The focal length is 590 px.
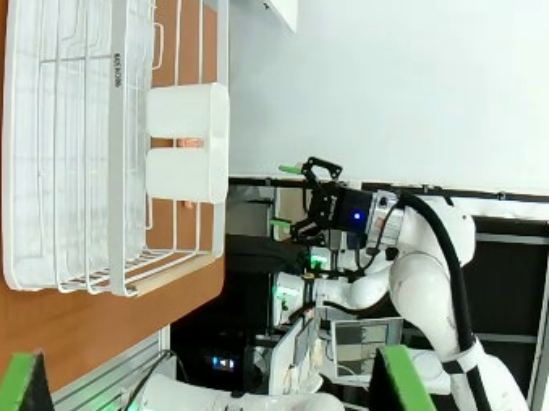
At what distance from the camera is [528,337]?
11.091 ft

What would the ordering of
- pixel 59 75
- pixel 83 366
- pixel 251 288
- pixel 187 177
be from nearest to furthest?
pixel 59 75
pixel 83 366
pixel 187 177
pixel 251 288

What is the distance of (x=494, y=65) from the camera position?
5.263ft

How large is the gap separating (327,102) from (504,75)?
1.750 ft

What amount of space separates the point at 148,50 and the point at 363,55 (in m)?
0.998

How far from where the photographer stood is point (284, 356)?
88.07 inches

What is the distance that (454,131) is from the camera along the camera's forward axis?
165.9cm

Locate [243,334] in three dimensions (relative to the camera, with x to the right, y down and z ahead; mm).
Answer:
(-107, 468, 2099)

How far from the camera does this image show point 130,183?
78.2cm

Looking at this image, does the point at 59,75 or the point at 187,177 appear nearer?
the point at 59,75

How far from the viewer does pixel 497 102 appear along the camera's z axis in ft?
5.320

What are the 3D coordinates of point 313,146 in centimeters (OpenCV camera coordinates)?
(11.7, -17.5, 174.2)

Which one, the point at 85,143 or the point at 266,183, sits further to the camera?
the point at 266,183

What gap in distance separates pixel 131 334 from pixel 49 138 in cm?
35.6

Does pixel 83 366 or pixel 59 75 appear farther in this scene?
pixel 83 366

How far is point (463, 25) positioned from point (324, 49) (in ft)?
1.379

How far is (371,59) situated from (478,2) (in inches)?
14.42

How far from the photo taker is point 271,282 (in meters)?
2.002

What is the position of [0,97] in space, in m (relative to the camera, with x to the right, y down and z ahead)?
(-0.264, -0.106, 0.521)

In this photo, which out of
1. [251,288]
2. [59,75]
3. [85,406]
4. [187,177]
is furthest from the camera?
[251,288]

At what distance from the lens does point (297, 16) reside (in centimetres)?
168.5

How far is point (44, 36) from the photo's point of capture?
573 millimetres

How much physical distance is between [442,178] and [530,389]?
7.616ft
